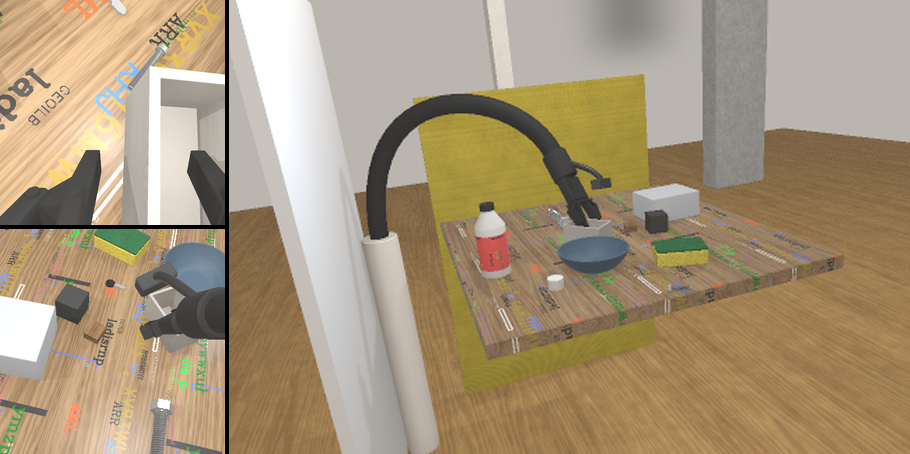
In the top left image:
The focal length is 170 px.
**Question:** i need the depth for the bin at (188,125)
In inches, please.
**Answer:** Approximately 4.9 in.

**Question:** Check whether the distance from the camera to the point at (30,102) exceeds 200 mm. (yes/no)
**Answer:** No

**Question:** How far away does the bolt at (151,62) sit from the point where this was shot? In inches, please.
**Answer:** Roughly 5.0 in.

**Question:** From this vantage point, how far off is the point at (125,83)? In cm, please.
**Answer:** 12.9 cm, roughly.

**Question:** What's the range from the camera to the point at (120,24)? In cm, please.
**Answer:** 13.6 cm or so.

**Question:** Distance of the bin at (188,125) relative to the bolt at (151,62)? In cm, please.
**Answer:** It comes to 5.5 cm.

